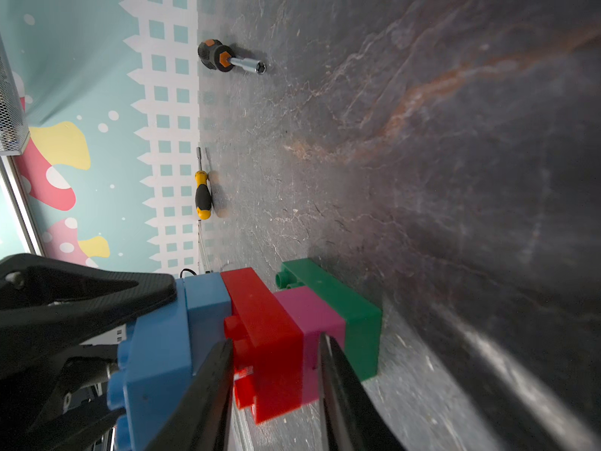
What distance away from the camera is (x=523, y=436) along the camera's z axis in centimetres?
7.5

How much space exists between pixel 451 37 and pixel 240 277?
127 mm

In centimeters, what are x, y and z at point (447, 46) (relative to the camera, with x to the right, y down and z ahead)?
(4.5, -5.2, 8.2)

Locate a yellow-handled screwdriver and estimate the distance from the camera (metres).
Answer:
[203, 196], 0.492 metres

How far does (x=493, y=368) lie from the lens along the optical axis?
0.261ft

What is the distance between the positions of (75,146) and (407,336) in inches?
29.92

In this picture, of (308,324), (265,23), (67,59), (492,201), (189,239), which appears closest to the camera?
(492,201)

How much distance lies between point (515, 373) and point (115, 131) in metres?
0.753

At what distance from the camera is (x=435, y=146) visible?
0.088m

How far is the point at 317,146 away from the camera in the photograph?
0.490 feet

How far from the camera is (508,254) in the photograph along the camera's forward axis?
2.92 inches

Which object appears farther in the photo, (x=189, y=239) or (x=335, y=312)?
(x=189, y=239)

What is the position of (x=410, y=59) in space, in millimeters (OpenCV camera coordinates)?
(39, -55, 93)

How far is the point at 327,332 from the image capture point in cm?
10.2

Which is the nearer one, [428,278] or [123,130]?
[428,278]

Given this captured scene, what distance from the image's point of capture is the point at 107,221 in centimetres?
65.3

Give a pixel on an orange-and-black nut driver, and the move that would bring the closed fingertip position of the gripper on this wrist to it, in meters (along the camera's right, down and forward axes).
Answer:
(221, 57), offset (-0.078, -0.223, 0.173)

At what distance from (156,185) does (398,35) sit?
0.723 meters

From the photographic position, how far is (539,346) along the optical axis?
70 mm
